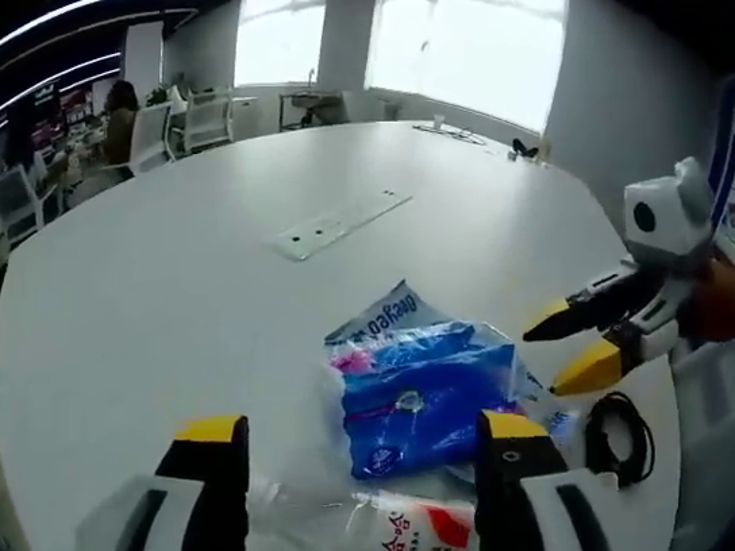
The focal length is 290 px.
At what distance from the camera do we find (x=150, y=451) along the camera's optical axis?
12.6 cm

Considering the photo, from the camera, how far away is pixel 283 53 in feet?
8.565

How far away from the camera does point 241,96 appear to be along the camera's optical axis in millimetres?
3181

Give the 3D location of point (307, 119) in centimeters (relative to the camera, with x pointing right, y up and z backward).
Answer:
(-62.3, 165.9, -264.6)

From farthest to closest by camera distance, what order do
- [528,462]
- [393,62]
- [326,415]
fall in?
1. [393,62]
2. [326,415]
3. [528,462]

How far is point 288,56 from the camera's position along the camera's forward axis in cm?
260.7

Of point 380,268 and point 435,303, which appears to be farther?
point 380,268

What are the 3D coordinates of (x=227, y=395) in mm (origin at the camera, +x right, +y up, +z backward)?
(-104, -87, -179)

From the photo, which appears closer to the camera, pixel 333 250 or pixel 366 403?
pixel 366 403

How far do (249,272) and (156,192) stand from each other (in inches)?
14.90

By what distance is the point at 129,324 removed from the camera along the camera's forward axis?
20.5 cm

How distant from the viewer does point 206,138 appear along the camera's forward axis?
208.9 cm

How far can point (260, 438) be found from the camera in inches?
6.25

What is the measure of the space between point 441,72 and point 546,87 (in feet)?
3.063

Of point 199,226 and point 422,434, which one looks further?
point 199,226

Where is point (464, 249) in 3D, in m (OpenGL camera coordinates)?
(0.136, 0.038, -0.385)

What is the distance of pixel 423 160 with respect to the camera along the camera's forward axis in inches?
29.91

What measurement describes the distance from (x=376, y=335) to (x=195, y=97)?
9.233 ft

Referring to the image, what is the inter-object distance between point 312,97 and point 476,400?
119.27 inches

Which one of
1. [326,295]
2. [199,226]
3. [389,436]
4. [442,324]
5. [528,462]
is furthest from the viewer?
[199,226]

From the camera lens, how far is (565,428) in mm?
163

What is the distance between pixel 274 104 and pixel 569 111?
3125mm

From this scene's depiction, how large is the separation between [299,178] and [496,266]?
15.30 inches
